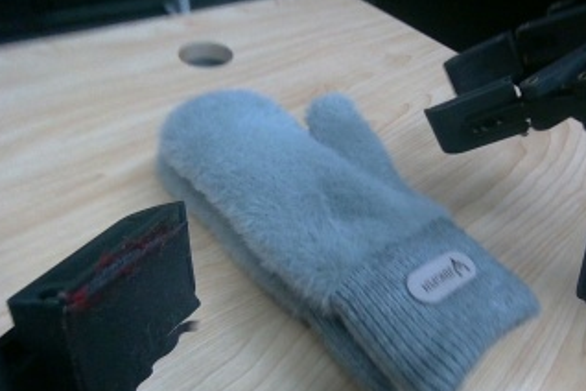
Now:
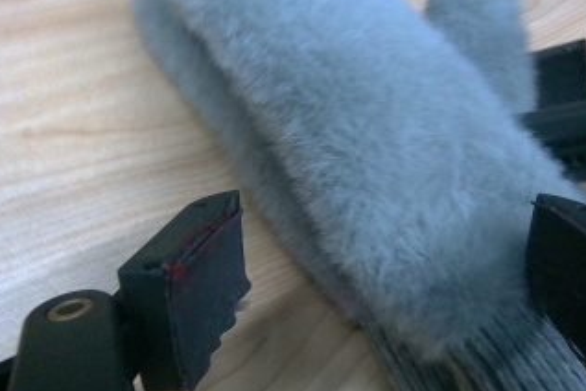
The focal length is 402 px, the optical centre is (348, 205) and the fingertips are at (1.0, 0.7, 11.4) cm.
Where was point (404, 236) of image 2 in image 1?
[302, 247]
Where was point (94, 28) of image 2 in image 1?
[135, 186]
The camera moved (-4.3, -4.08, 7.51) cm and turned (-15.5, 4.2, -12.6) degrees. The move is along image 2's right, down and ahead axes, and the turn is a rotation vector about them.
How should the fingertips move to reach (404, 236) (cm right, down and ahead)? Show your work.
In image 1: (302, 247)
Lens distortion: small
Without the rotation = (302, 247) rotated by (15.5, -4.2, 12.6) degrees = (275, 123)
Shift in x = 275 − 404 = -129 px
Pixels from centre = 275 − 348 = -73 px
Depth = (focal length × move right − pixels from centre × move ahead) ÷ shift = (402 × (-4.3) − (-73) × 7.51) ÷ (-129) = (-1728.6 − (-548.23)) ÷ (-129) = -1180.37 ÷ (-129) = 9.2 cm
Right of the camera = (x − centre x) × depth ÷ focal length = (404 − 348) × 9.2 ÷ 402 = 1.3 cm
Down from the camera = (y − centre y) × depth ÷ focal length = (236 − 205) × 9.2 ÷ 402 = 0.7 cm
From the fingertips = (right, down, depth) − fingertips = (1.3, 0.7, 9.2) − (1.0, 0.7, 11.4) = (0.3, 0.0, -2.2) cm
Would the fingertips close on that exact spot? yes
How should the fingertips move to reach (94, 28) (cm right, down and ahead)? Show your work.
In image 1: (135, 186)
Lens distortion: small
Without the rotation = (135, 186) rotated by (15.5, -4.2, 12.6) degrees = (102, 14)
Shift in y = 14 − 28 = -14 px
Pixels from centre = 14 − 205 = -191 px
Depth = (focal length × move down − pixels from centre × move ahead) ÷ shift = (402 × (-4.08) − (-191) × 7.51) ÷ (-14) = (-1640.16 − (-1434.41)) ÷ (-14) = -205.75 ÷ (-14) = 14.7 cm
Right of the camera ≈ -9.4 cm
Down from the camera ≈ -6.6 cm
From the fingertips = (right, down, depth) − fingertips = (-9.4, -6.6, 14.7) − (1.0, 0.7, 11.4) = (-10.4, -7.3, 3.3) cm
Would the fingertips close on that exact spot? no
